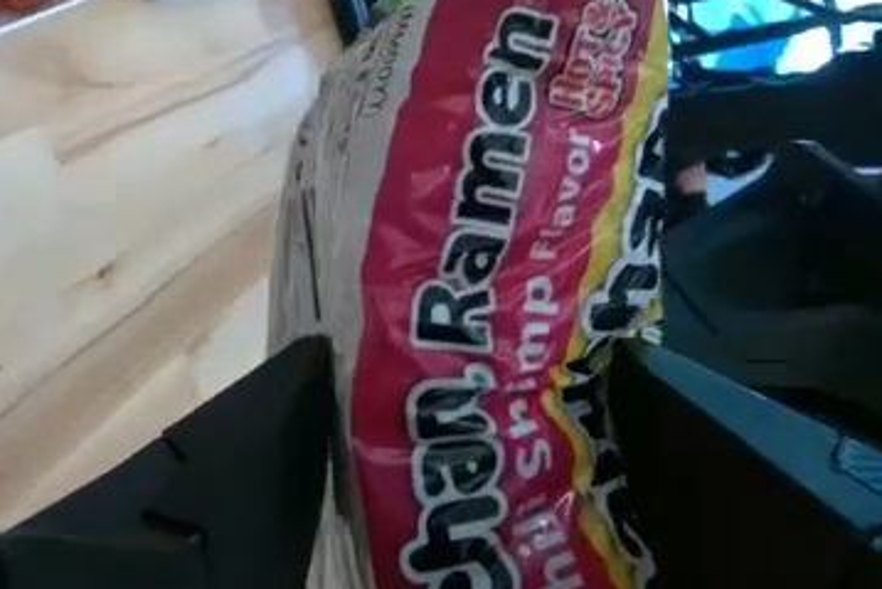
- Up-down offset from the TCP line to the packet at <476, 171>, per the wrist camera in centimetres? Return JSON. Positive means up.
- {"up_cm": 3.1}
